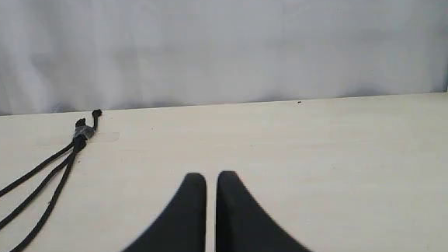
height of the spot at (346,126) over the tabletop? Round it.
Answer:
0.00 meters
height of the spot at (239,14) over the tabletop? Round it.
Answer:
0.17 meters
